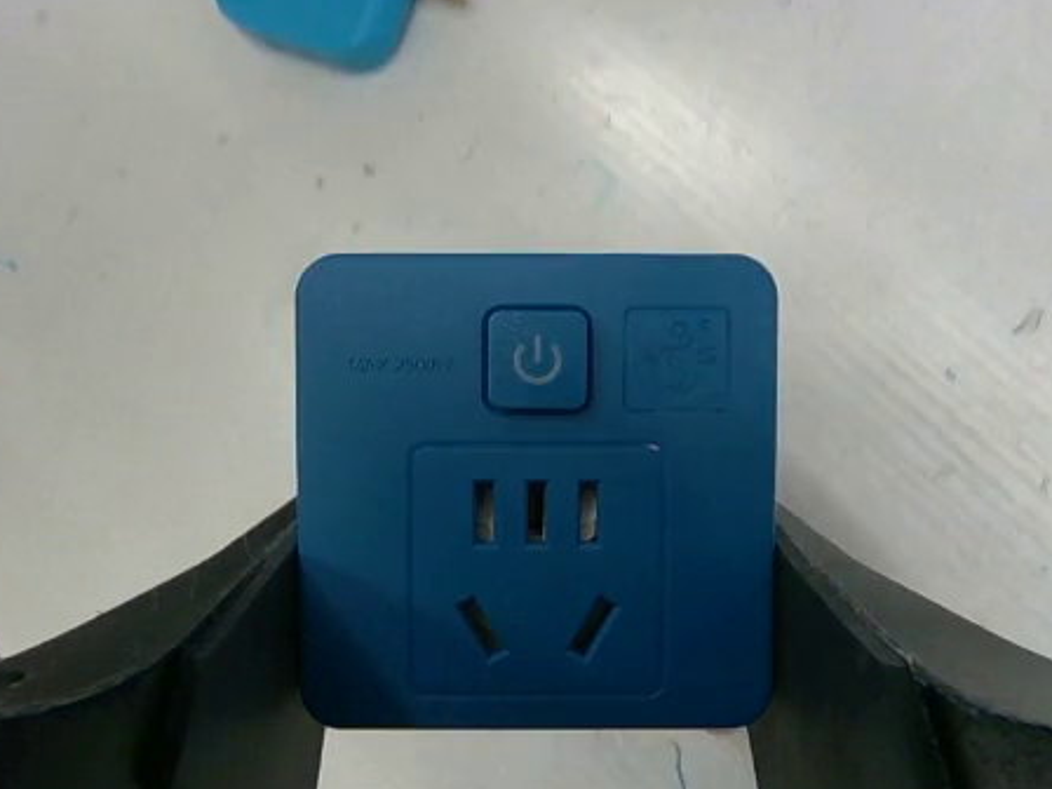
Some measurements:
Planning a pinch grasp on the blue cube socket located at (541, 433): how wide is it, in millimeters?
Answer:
Around 56 millimeters
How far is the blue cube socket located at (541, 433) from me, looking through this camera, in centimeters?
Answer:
Around 10.9 centimeters
